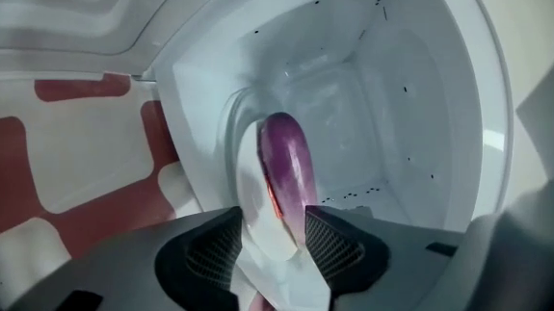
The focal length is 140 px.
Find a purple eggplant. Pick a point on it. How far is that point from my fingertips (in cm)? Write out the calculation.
Where the fingertips would meet: at (284, 201), depth ≈ 11.0 cm
Purple eggplant: at (281, 144), depth ≈ 11.4 cm
Forward = object depth - fingertip depth = 11.4 - 11.0 = 0.4 cm
Right of the fingertips ≈ -0.2 cm
Down from the fingertips ≈ -4.6 cm
Distance = √(forward² + right² + down²) = √(0.4² + (-0.2)² + (-4.6)²) = 4.6 cm
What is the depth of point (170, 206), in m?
0.10
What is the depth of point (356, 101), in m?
0.27
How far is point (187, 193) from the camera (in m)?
0.12
